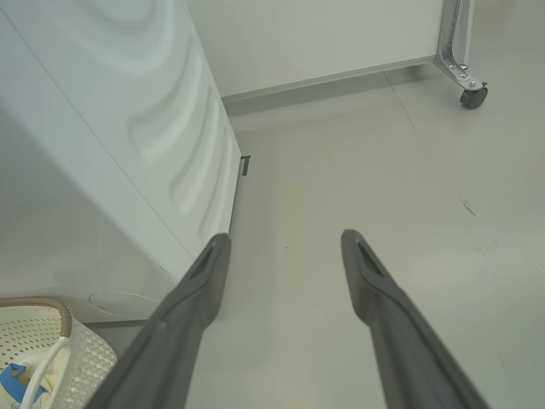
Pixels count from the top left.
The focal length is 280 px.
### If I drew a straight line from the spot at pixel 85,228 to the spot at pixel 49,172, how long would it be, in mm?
~70 millimetres.

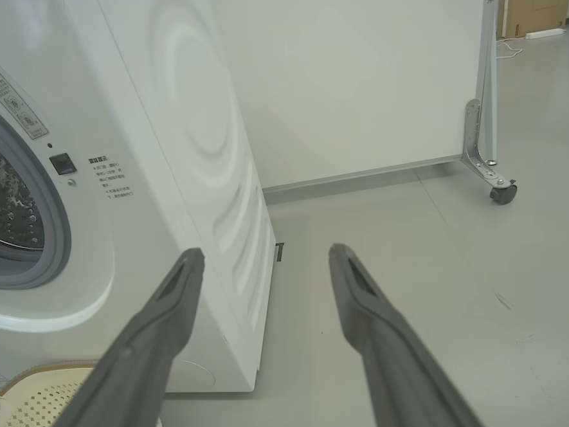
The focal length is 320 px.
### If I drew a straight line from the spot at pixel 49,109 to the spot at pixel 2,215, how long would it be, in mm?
~338 millimetres.

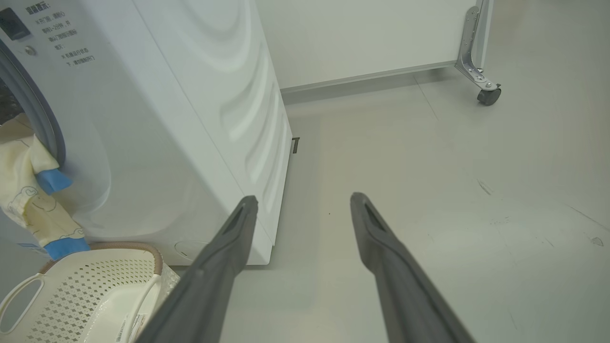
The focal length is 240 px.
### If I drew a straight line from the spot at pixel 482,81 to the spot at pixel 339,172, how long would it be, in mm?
~500 millimetres.

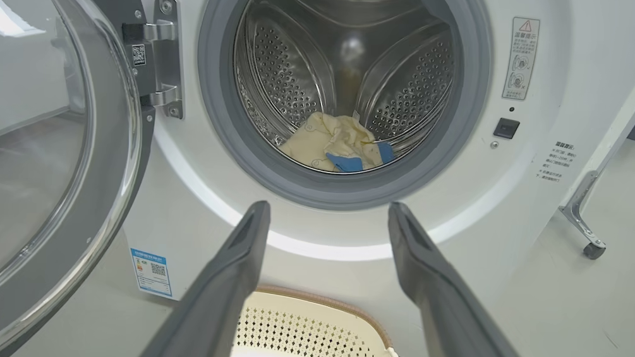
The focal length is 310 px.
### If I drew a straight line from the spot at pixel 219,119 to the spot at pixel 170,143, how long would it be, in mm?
~80 millimetres.

